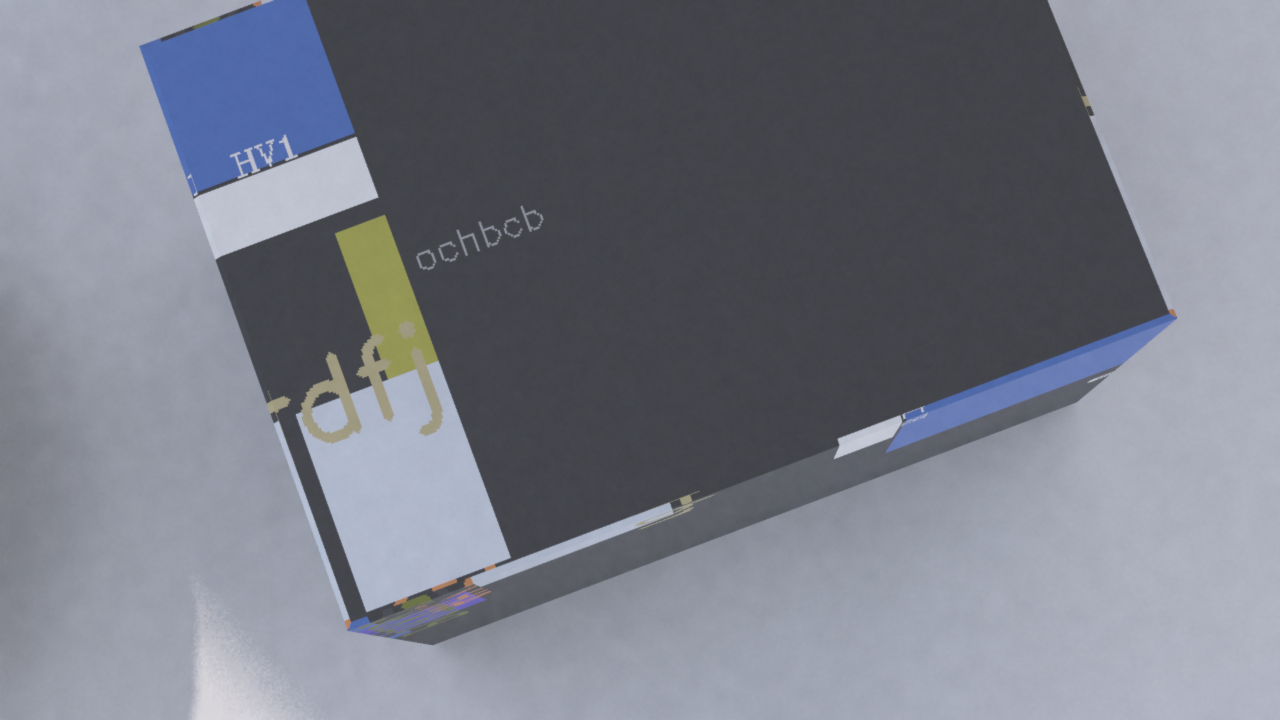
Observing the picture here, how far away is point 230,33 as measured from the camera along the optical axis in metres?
0.323

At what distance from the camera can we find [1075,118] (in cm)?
31.8

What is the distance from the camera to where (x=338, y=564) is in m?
0.314

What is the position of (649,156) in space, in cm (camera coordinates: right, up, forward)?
(0.1, 2.5, 31.9)

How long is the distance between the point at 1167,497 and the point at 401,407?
0.143 m

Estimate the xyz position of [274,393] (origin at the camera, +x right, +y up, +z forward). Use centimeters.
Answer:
(-4.5, -0.4, 31.7)

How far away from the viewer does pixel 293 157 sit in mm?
321

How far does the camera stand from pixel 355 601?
313 mm

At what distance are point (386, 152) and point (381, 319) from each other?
2.1 centimetres

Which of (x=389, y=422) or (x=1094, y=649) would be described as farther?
(x=1094, y=649)

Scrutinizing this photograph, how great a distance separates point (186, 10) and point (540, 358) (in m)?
0.132

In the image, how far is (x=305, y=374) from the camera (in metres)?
0.317

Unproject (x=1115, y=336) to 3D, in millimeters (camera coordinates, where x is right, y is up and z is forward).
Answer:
(58, 3, 315)

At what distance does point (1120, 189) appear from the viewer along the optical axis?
0.317 metres

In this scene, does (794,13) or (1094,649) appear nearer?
(794,13)

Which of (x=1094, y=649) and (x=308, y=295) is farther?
(x=1094, y=649)

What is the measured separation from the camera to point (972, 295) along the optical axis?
31.6 centimetres

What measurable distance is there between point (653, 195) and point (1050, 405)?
0.316ft

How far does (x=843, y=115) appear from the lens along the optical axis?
319mm
